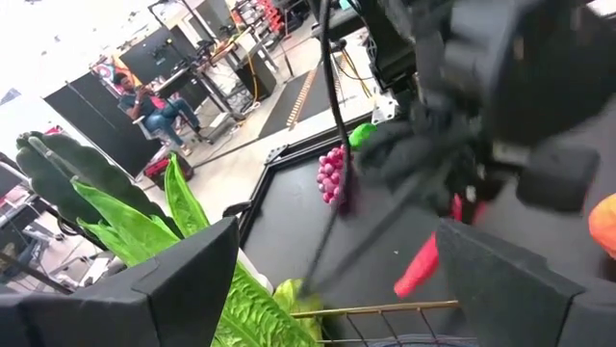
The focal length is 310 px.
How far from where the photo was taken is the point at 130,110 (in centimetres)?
375.7

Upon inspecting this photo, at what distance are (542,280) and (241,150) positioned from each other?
11.286ft

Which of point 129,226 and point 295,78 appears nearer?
point 129,226

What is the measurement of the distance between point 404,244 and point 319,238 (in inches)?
5.87

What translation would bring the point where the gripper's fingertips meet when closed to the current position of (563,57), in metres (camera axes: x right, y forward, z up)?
(0.105, 0.031, 0.073)

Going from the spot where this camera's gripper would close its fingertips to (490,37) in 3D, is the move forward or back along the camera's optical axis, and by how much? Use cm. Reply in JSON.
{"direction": "forward", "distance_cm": 3.5}

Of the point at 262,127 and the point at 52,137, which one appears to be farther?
the point at 262,127

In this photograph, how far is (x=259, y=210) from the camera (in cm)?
67.7

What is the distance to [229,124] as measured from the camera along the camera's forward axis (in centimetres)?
425.2

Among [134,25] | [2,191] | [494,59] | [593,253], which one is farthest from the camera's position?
[134,25]

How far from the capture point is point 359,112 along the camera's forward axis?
2.373ft

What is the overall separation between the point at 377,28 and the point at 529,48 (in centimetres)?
40.2

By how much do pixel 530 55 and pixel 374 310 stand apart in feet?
0.600

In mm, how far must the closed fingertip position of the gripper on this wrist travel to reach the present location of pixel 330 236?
397

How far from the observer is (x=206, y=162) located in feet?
12.449

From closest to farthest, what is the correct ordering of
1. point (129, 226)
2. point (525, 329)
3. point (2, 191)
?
point (525, 329), point (129, 226), point (2, 191)

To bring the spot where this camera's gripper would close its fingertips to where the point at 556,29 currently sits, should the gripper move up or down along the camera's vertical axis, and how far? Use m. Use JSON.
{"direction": "up", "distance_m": 0.083}

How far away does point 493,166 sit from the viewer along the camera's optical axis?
0.779 ft

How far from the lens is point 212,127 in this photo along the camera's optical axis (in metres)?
4.222

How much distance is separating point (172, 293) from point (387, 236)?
1.309 feet

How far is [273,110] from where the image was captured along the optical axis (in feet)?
12.217

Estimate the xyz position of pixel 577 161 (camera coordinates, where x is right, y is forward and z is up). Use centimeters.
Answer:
(17.1, 19.8, 1.0)

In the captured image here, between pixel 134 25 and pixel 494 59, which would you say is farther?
pixel 134 25

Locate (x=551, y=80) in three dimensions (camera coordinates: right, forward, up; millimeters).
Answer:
(114, 147, 46)

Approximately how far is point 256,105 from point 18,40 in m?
2.689

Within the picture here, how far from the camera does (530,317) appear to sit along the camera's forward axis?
6.7 centimetres

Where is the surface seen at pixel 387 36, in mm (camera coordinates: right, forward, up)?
(125, 506, 228)
